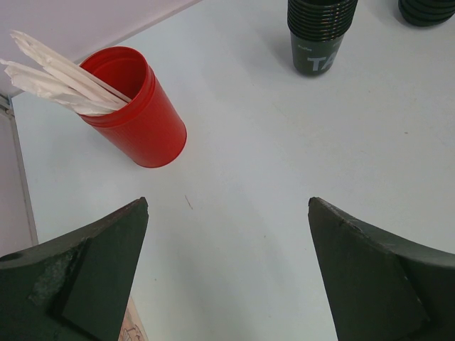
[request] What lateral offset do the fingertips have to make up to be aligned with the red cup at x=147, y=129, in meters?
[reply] Roughly 0.105 meters to the left for the red cup at x=147, y=129.
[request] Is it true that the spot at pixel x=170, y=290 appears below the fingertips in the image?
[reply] Yes.
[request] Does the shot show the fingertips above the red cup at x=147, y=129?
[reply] No.
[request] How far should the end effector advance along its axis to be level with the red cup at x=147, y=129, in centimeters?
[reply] Roughly 19.2 centimeters.
